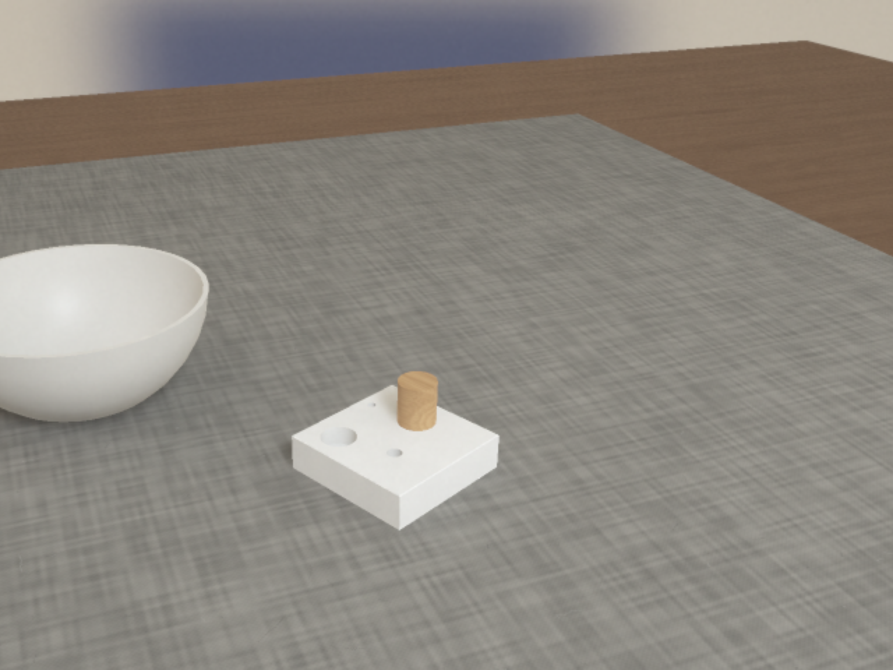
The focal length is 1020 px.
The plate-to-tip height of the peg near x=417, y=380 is 0.9 inches.
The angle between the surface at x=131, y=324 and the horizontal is 51 deg.
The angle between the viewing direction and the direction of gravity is 64 deg.
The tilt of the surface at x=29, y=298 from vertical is 25 deg.
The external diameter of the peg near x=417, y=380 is 0.8 inches.
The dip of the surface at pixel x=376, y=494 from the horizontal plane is 90 deg.
